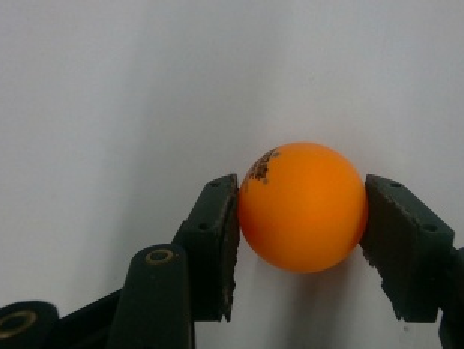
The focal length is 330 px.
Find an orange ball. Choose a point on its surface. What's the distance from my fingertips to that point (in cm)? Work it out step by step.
Where the fingertips would meet: pixel (301, 202), depth ≈ 11.4 cm
Orange ball: pixel (302, 206), depth ≈ 7.6 cm
Ahead = object depth − fingertip depth = 7.6 − 11.4 = -3.8 cm
Right of the fingertips ≈ -0.3 cm
Down from the fingertips ≈ -0.1 cm
Total distance = √(ahead² + right² + down²) = √((-3.8)² + (-0.3)² + (-0.1)²) = 3.8 cm
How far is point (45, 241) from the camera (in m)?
0.148
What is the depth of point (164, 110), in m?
0.146
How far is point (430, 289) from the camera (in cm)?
7.0
